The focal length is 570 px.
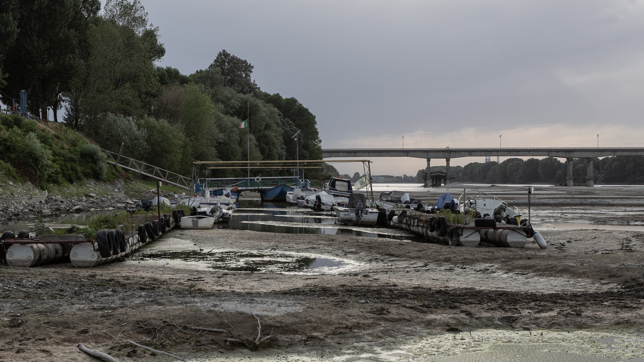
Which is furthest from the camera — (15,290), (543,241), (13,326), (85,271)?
(543,241)

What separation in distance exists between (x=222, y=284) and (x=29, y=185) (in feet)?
112

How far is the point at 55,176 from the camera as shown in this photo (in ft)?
150

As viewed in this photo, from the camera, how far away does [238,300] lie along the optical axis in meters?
10.7

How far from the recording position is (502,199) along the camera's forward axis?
65.0 meters

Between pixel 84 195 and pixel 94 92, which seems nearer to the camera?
pixel 84 195

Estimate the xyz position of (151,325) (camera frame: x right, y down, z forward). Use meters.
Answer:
(-2.61, 2.22, 8.74)

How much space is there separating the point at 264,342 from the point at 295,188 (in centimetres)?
5065

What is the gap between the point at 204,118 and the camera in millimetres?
71529

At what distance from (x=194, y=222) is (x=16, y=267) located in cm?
1429

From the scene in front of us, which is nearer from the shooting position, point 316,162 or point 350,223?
point 350,223

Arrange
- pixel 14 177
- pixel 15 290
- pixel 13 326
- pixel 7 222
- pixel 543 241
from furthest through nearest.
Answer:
pixel 14 177 > pixel 7 222 > pixel 543 241 > pixel 15 290 > pixel 13 326

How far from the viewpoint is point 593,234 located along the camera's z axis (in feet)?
83.1

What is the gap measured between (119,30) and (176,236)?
4452cm

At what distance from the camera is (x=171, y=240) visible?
81.6 ft

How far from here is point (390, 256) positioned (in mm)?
20103

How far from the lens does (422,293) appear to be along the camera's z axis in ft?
40.7

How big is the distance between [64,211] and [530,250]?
3127 cm

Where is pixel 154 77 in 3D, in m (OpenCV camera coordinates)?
(-20.14, -12.46, 68.63)

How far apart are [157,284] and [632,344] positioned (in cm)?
950

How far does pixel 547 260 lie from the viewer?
17860 millimetres

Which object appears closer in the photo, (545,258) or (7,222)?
(545,258)

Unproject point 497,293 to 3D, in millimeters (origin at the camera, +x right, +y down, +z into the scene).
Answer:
(3848, 2485, 12679)
